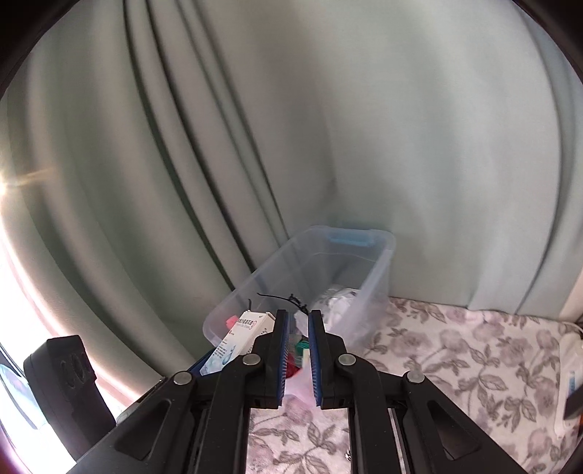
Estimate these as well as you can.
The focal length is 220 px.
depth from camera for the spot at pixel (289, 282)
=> Looks like 45.9cm.
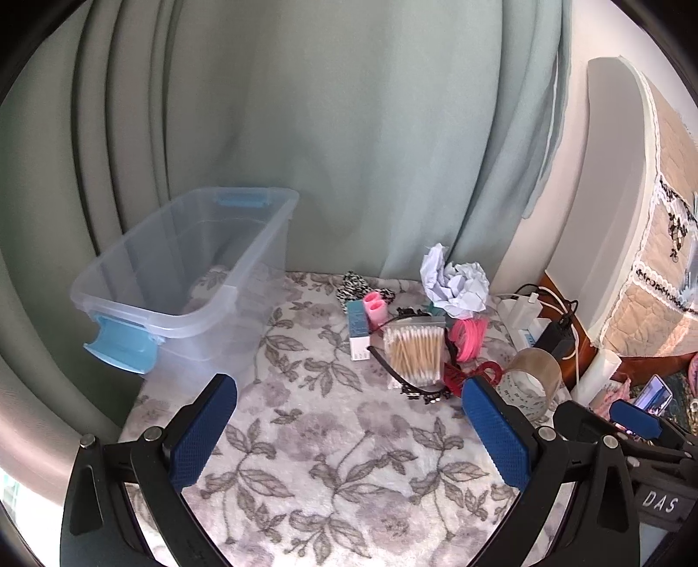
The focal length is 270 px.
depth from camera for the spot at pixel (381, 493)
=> Looks like 21.7cm.
